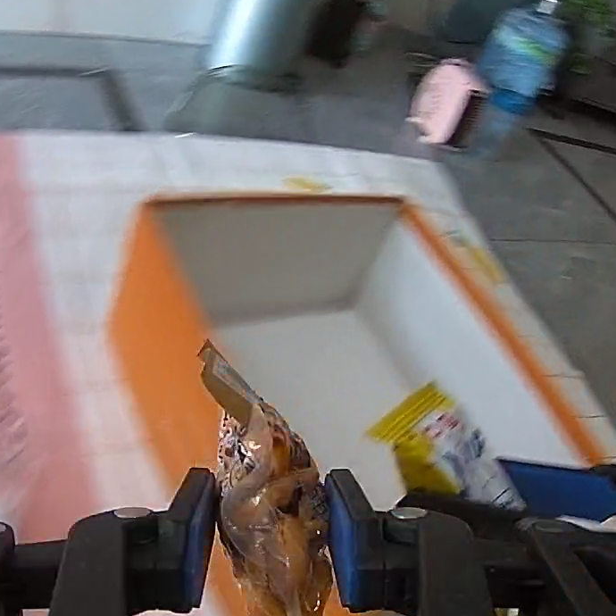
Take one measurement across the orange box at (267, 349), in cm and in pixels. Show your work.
Real size ≈ 27.8 cm
Edges: (113, 345), (534, 356)
Apparent size = √((534 − 113)² + (356 − 345)²) = 421 px
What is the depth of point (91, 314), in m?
0.462
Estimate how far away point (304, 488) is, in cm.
13.6
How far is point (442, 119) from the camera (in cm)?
187.3
